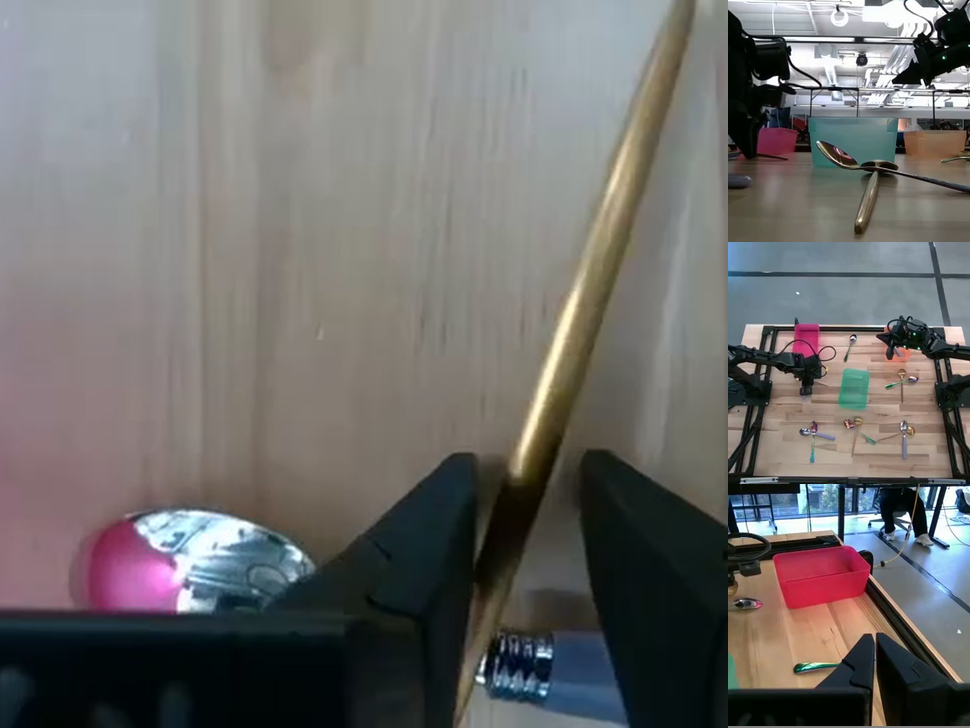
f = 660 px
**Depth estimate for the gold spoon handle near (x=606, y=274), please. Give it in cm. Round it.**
9

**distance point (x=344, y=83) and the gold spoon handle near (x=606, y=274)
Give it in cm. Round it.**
5

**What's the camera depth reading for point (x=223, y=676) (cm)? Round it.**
4

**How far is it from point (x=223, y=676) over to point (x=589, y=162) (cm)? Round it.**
9

